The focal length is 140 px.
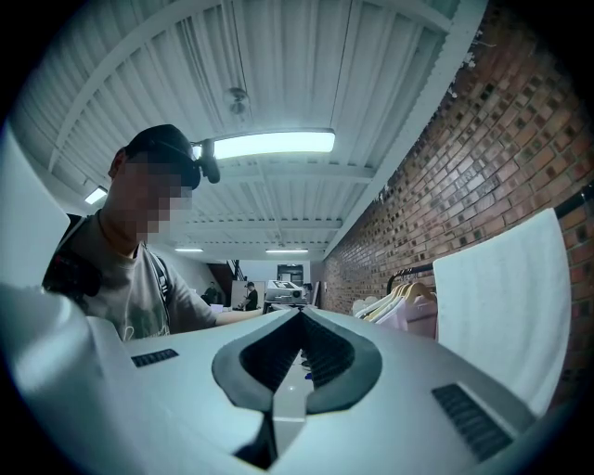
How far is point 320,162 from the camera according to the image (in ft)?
5.15

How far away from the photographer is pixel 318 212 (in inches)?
105.74

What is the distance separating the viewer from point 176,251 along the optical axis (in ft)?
12.34

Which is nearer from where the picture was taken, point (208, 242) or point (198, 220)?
point (198, 220)

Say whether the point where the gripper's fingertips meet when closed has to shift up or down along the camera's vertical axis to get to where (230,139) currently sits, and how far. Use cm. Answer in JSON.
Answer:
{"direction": "up", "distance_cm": 78.9}

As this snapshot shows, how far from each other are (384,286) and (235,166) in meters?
2.21

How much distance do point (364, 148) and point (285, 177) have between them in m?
0.97

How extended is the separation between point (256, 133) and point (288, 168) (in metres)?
0.73

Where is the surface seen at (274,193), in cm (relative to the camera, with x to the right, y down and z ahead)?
(-38.2, -70.4, 211.9)

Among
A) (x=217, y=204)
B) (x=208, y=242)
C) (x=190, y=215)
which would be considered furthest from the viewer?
(x=208, y=242)

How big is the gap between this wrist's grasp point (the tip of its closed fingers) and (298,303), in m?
0.19

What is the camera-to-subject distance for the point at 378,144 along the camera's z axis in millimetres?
1259

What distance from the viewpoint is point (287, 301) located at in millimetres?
282

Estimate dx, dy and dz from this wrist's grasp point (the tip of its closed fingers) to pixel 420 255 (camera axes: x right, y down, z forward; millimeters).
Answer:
(896, 73, 722)

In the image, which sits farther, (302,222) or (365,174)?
(302,222)

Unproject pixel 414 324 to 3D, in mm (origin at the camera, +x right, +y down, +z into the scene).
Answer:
(460, 342, 411)

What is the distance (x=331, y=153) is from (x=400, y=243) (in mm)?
1195

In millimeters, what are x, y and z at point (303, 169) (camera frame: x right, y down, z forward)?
(51, -812, 1548)

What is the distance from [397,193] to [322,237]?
2.64 metres

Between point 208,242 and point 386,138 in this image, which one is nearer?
point 386,138

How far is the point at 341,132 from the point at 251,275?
4.80 m

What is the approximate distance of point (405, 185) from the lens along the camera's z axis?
96.5 centimetres

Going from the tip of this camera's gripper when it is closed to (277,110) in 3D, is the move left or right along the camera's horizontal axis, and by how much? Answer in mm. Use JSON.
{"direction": "left", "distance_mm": 178}

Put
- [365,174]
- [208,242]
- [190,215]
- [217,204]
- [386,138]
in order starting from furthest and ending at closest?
[208,242]
[190,215]
[217,204]
[365,174]
[386,138]

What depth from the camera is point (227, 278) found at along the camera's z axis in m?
5.22

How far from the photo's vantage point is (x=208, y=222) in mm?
2937

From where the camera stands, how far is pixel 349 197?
2.18 metres
